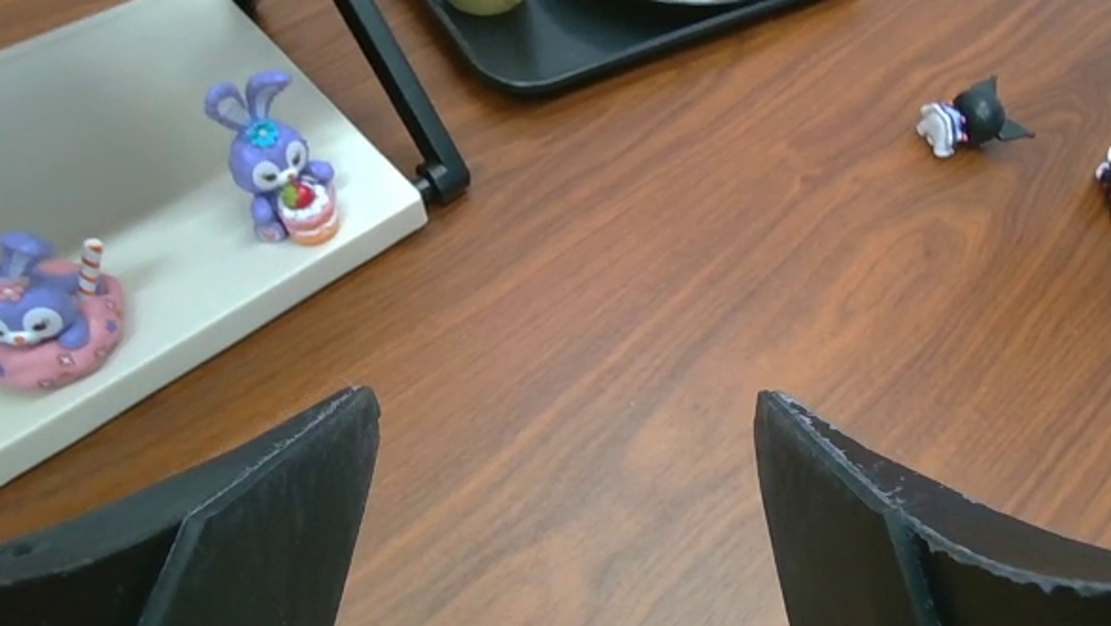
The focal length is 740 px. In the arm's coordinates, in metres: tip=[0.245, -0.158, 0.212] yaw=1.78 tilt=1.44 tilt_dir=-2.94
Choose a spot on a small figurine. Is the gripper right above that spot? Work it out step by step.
Small figurine: at (288, 182)
Where the gripper would land: (557, 601)
Offset right in the image ≈ -0.133 m
Offset up in the image ≈ 0.172 m
Image right, in the arm's axes = (cos(yaw), sin(yaw)) = (cos(1.78), sin(1.78)) = (-0.208, 0.978)
Image up, in the arm's axes = (-sin(yaw), cos(yaw)) = (-0.978, -0.208)
Move = offset right × image right + offset up × image up = -0.133 × (-0.208, 0.978) + 0.172 × (-0.978, -0.208) = (-0.141, -0.166) m
Target = tip + move = (0.245, -0.158) + (-0.141, -0.166) = (0.104, -0.324) m
Length of the move = √((-0.141)² + (-0.166)²) = 0.218 m
Lined up (within 0.02 m)? 0.218 ≥ 0.02, so no
